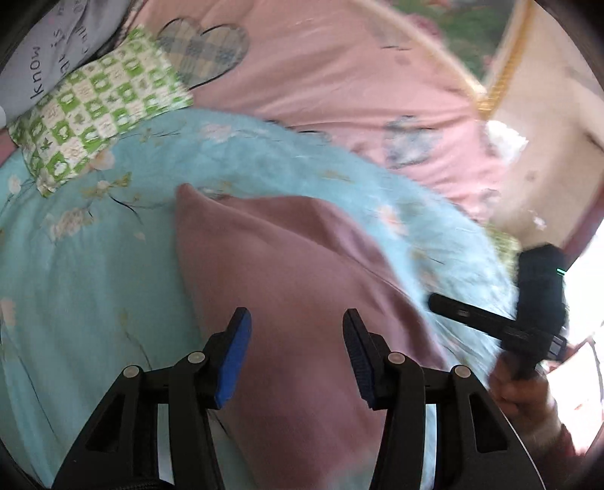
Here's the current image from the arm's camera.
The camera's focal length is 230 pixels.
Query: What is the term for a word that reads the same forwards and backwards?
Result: Such a word is called a palindrome.
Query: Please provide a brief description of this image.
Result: A dusty pink piece of fabric lies on a light blue floral bed cover between two black gripper fingers, with pillows behind it and a hand holding a second black device at the right.
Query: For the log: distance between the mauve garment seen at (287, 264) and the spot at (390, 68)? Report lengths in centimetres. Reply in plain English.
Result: Just about 52.9 centimeters.
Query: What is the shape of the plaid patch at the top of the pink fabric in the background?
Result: A heart.
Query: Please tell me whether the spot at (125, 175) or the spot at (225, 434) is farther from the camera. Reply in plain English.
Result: The spot at (125, 175) is further.
